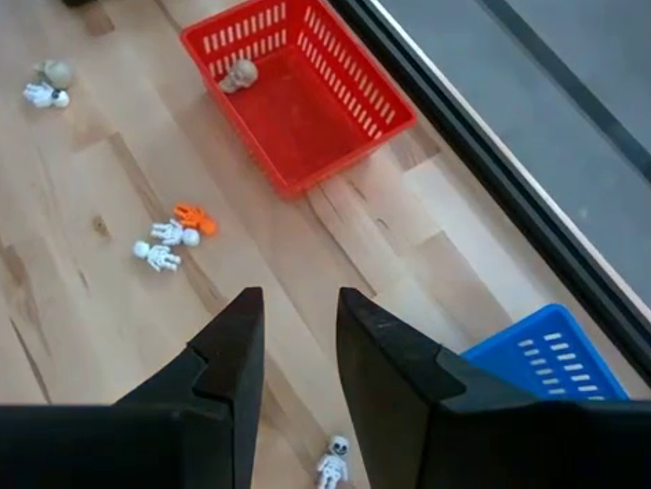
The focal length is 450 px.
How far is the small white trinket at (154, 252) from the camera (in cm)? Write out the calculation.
True size: about 3.4 cm
Endpoints: (138, 242), (176, 268)
Size in the image = sqrt((176 - 138)^2 + (268 - 242)^2) = 46 px
Depth = focal length * true size / size in the image = 450 * 3.4 / 46 = 33.3 cm
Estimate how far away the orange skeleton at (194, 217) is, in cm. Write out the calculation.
True size: about 3.3 cm
Endpoints: (174, 211), (216, 225)
Size in the image = sqrt((216 - 174)^2 + (225 - 211)^2) = 44 px
Depth = focal length * true size / size in the image = 450 * 3.3 / 44 = 33.8 cm
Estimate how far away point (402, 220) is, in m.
0.349
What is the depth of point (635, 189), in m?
1.343
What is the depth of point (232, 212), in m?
0.346
